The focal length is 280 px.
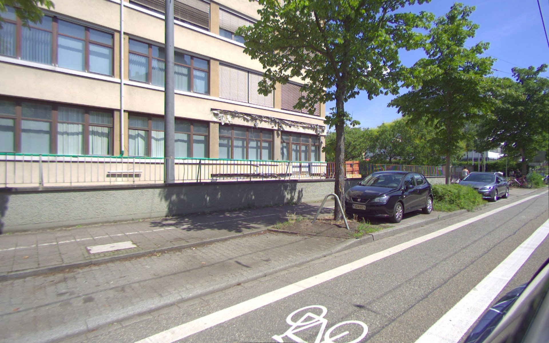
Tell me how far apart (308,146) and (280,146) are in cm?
361

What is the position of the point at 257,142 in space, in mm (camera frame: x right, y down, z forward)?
(-1066, -2007, 22664)

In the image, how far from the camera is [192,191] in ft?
29.1

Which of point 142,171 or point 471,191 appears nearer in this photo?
point 471,191

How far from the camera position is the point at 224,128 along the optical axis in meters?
20.5

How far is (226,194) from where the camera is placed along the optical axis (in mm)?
9653

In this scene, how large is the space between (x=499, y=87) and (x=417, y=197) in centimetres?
712

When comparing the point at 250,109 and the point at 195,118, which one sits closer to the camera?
the point at 195,118

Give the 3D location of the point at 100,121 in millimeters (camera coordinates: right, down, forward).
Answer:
(-9313, -2470, 15539)

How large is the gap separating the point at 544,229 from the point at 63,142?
19.1m

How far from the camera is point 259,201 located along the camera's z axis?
1054 cm

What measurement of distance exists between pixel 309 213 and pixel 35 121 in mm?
13884

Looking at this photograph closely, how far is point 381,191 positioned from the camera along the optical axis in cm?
811

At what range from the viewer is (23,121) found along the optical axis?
44.2 feet

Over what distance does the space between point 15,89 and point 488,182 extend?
2297 cm

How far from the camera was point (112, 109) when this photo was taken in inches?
616

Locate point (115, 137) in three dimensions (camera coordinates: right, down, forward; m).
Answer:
(-8.56, -1.65, 15.59)

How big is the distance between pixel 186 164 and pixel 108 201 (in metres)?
11.0

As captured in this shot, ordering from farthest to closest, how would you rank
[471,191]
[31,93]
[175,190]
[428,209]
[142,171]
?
[142,171]
[31,93]
[471,191]
[428,209]
[175,190]

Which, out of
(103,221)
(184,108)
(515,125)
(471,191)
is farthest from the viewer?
(515,125)

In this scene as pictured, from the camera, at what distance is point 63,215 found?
6762mm

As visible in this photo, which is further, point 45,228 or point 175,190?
point 175,190

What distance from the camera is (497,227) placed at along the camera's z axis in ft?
24.4
